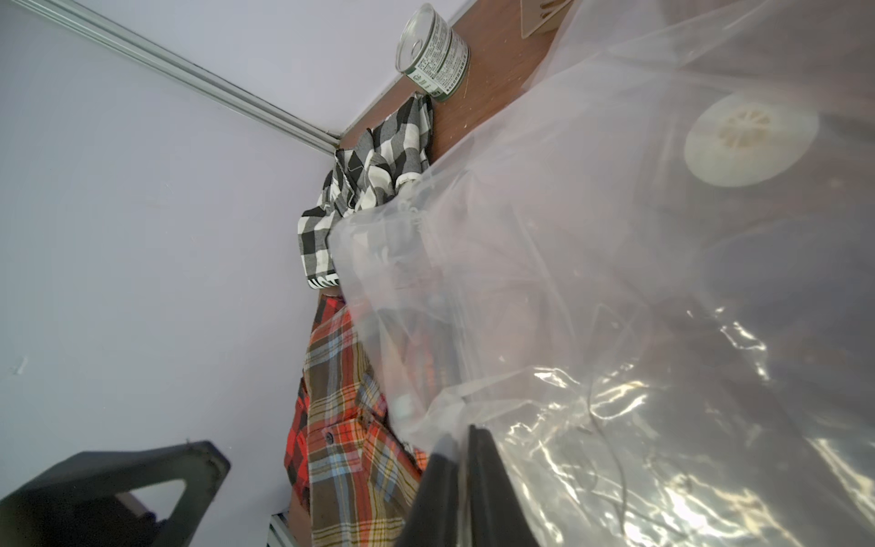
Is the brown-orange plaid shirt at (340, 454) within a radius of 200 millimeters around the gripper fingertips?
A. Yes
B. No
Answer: B
